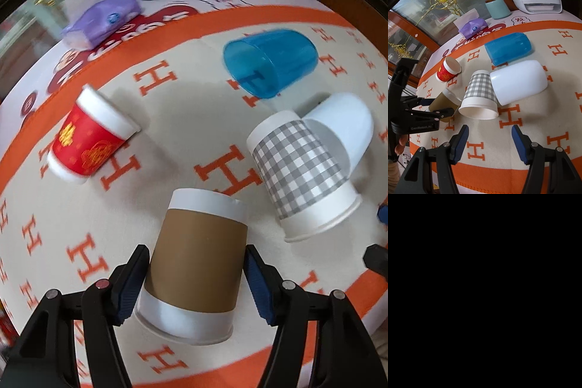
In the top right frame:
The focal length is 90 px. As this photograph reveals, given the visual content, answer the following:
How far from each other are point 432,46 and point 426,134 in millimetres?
696

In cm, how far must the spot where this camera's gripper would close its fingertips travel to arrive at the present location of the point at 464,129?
4.0

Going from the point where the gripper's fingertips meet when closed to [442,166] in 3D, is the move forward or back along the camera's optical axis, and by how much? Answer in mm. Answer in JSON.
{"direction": "back", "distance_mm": 78}

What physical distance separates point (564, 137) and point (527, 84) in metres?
0.119

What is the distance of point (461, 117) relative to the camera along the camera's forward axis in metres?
0.228

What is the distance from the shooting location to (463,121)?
21.9 cm

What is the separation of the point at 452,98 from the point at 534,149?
0.177 metres

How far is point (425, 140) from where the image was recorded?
0.925 feet

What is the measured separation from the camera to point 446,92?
7.42 inches

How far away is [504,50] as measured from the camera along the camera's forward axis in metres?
0.180

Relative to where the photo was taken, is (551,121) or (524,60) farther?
(524,60)

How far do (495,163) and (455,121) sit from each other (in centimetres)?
15.0

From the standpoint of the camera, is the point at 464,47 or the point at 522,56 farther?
the point at 464,47

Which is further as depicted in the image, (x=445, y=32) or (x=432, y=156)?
(x=445, y=32)

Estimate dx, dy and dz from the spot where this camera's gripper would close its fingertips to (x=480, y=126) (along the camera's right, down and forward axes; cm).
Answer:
(-1.9, 2.1, 6.7)

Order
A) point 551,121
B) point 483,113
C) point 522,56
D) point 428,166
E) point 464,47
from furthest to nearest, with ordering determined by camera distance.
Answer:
point 464,47 > point 522,56 > point 483,113 > point 551,121 > point 428,166

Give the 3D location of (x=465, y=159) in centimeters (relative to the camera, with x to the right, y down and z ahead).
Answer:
(-4.9, 14.9, 17.9)

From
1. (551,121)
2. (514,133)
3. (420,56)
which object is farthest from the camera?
(420,56)

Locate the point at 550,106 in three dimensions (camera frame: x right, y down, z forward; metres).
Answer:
(0.121, 0.016, 0.137)

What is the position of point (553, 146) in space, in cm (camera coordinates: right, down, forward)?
(11.9, 8.5, 10.8)

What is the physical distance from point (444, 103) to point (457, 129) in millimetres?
82

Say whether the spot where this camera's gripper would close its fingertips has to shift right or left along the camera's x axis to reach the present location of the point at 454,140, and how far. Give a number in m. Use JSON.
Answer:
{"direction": "left", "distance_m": 0.042}

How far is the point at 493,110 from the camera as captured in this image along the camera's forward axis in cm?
14.1

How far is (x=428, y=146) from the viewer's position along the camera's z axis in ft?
0.860

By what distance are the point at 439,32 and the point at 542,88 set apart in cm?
77.9

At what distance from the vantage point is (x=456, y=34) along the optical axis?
1.862ft

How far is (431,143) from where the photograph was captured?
25.8 cm
